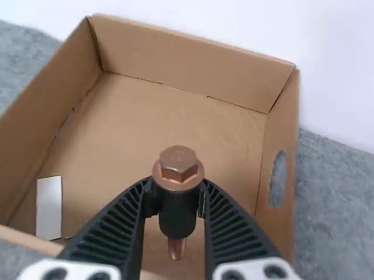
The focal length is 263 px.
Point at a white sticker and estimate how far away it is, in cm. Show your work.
Location: (49, 206)
Edges: (36, 207), (61, 207)
Span in the image = 61 - 36 = 25 px
True span: about 1.9 cm
Distance = focal length * true span / span in the image = 263 * 1.9 / 25 = 20.0 cm
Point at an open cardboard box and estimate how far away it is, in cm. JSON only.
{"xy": [152, 116], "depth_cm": 27.3}
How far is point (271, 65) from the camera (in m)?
0.24
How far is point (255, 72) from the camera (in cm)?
25.0
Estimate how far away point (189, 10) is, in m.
0.24
